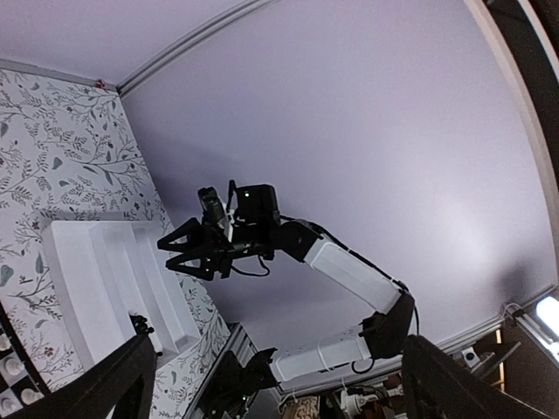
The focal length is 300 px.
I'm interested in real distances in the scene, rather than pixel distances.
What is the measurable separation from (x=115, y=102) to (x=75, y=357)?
0.59 meters

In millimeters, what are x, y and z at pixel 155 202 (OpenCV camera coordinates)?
(-288, -8, 671)

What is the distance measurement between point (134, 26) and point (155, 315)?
1.937 ft

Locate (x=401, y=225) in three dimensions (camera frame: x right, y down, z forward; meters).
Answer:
(0.295, 0.048, 0.663)

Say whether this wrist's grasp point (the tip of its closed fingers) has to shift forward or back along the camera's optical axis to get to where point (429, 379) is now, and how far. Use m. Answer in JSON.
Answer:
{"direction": "back", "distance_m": 0.022}

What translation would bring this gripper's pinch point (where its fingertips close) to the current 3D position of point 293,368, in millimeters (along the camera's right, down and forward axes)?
(31, 262, 421)

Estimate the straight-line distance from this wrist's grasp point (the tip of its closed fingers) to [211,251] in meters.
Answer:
0.36

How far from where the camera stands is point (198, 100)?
2.295 feet

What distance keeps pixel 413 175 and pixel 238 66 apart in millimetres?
491

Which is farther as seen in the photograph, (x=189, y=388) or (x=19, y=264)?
(x=189, y=388)

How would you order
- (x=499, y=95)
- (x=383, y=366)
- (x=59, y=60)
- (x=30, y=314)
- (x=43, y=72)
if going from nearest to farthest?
1. (x=30, y=314)
2. (x=43, y=72)
3. (x=59, y=60)
4. (x=499, y=95)
5. (x=383, y=366)

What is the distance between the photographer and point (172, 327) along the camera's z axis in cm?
53.4

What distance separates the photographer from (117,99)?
66.0 cm

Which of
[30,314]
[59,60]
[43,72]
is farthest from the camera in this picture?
[59,60]

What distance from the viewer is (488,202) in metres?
0.61

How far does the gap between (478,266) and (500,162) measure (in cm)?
27.1

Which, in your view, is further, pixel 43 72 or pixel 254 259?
pixel 254 259

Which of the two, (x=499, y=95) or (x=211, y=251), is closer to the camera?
(x=211, y=251)

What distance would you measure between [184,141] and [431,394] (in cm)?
74.3

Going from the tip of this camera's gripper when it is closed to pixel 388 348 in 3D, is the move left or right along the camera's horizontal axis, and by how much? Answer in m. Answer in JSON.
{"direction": "right", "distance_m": 0.194}

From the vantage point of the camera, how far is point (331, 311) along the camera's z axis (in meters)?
0.73

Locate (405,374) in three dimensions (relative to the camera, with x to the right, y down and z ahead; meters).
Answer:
(0.046, 0.060, 0.087)

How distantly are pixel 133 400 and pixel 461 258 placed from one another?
76.9cm

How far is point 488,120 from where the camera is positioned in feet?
1.91

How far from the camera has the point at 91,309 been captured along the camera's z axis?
14.86 inches

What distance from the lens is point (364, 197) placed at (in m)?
0.67

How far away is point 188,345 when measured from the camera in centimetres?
52.2
